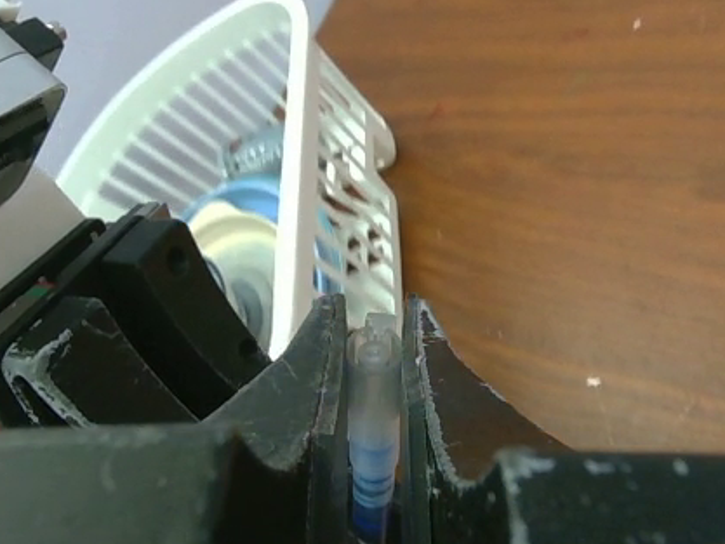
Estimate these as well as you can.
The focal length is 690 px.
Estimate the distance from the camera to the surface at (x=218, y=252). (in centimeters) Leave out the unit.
56.2
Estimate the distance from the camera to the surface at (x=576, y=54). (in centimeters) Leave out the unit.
51.8
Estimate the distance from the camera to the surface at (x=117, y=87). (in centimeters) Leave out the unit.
67.0
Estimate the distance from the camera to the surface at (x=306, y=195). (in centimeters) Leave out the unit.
40.4
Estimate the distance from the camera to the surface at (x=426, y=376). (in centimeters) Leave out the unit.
9.9
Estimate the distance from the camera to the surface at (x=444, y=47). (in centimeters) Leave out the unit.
62.0
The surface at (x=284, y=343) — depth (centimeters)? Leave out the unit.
34.5
